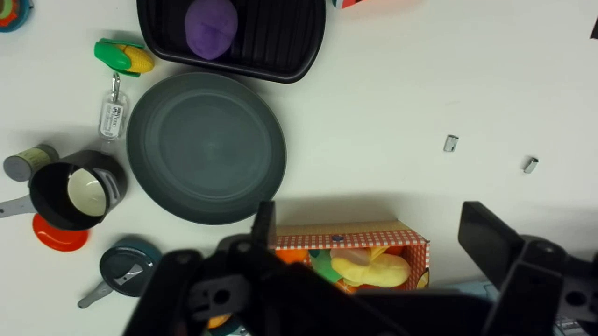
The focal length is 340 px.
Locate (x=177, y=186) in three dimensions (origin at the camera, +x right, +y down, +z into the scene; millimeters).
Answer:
(-204, 29, 572)

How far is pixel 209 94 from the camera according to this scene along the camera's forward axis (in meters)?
0.51

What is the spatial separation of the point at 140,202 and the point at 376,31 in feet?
1.57

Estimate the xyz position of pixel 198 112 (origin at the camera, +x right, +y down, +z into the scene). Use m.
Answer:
(-0.156, -0.088, 0.529)

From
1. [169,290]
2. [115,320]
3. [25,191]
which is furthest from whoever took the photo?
[115,320]

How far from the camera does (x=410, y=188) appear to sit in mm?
571

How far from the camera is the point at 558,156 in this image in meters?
0.54

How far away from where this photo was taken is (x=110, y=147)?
21.99 inches

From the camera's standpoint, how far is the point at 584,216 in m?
0.58

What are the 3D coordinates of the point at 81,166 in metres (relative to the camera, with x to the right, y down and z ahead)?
(-0.312, -0.004, 0.491)

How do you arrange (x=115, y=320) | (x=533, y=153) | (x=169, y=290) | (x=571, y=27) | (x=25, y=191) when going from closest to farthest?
(x=169, y=290) < (x=571, y=27) < (x=533, y=153) < (x=25, y=191) < (x=115, y=320)

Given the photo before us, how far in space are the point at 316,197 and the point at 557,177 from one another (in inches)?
15.36

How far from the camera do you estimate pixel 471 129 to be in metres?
0.53

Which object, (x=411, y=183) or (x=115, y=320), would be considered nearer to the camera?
(x=411, y=183)

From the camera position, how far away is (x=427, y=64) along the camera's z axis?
19.44 inches

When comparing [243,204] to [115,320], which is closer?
[243,204]

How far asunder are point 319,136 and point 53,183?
411 mm

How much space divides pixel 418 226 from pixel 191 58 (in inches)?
17.86

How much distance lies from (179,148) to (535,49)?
54.6 centimetres

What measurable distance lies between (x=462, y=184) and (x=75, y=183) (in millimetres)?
612

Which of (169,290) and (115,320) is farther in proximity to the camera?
(115,320)

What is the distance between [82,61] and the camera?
51.2 centimetres

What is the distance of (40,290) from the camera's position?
0.69 meters
